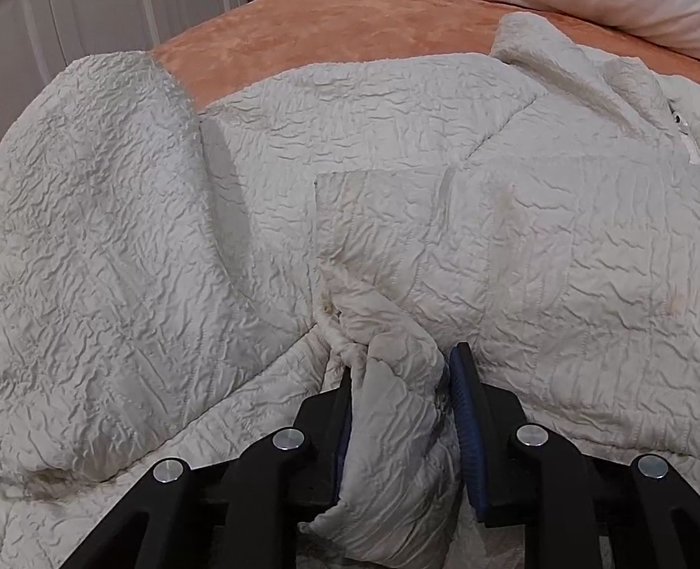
Question: What's the as-the-crow-flies distance from the spot at (427, 478) to the spot @ (538, 250)? Answer in a sentence.
Answer: That's roughly 0.067 m.

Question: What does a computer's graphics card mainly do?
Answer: It produces the images that are shown on the screen.

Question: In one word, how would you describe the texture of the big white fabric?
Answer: Wrinkled

Question: Quick check: how far is the orange bedspread @ (343, 29) from the spot @ (590, 75)? Answer in a sentence.
Answer: That's roughly 0.279 m.

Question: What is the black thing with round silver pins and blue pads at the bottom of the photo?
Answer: It is the gripper, with two jaws.

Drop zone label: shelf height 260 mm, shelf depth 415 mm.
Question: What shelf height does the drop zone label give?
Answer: The label gives a shelf height of 260 mm.

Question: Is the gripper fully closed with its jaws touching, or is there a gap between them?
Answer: There's a gap, with fabric between

